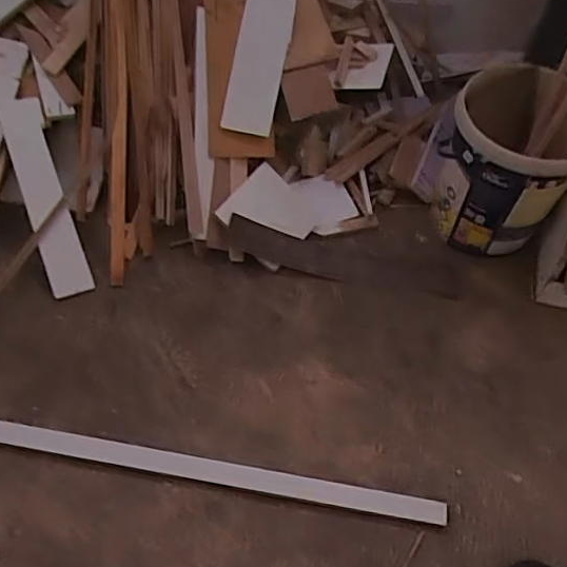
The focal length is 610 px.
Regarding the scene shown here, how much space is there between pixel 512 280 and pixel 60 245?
1.05m

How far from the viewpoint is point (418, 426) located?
4.081 feet

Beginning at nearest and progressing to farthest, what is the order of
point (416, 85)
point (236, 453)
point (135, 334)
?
point (236, 453)
point (135, 334)
point (416, 85)

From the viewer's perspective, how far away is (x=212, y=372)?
1.31 m

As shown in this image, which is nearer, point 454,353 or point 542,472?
point 542,472

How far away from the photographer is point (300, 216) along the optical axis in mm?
1466

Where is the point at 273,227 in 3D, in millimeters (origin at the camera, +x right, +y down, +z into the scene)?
(-24, -133, 1426)

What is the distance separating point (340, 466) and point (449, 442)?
0.747ft

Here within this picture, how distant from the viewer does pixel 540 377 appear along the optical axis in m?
1.29

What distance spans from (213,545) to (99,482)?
0.794 feet

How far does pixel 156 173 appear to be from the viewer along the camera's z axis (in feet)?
4.66

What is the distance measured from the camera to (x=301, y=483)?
1.15 meters

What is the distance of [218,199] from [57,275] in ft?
1.33

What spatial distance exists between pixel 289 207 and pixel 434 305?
0.42 metres

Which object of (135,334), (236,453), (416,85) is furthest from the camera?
(416,85)

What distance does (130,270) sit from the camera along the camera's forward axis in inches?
55.06

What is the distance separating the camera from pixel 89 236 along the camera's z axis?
1396mm

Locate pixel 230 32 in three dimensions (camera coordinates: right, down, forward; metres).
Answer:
(-0.123, -0.582, 1.393)

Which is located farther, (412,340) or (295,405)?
(412,340)

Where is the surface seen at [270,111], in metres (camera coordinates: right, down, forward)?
(-0.031, -0.410, 1.434)

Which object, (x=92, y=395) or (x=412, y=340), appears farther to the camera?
(x=412, y=340)

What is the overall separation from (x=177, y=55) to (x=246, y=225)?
1.416ft

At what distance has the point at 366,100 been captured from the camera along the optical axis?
158.6cm
